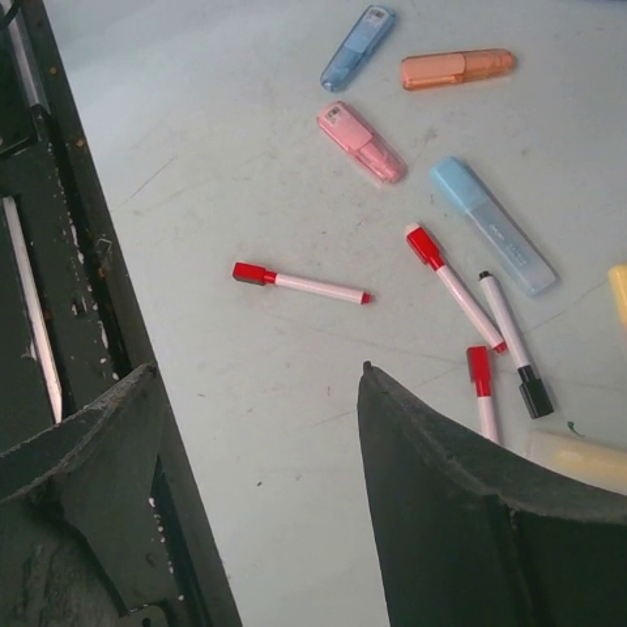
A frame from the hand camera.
[request] Which of the red-capped marker near x=250, y=273 or the orange highlighter near x=450, y=68 would a wiper moving downward from the image's top border reach sooner?
[reply] The orange highlighter
[request] If the orange highlighter near x=450, y=68 were removed, would the number of items to the right of the gripper, from the camera's view, go down?
[reply] Yes
[request] Which direction should a lid resting on the red-capped marker near x=250, y=273 be shifted in the image to cover the orange highlighter near x=450, y=68 instead, left or right?
[reply] Right
[request] Scanning upward from the bottom edge of the image, which of the red-capped marker near x=250, y=273 or the orange highlighter near x=450, y=68 do you hit last?
[reply] The orange highlighter
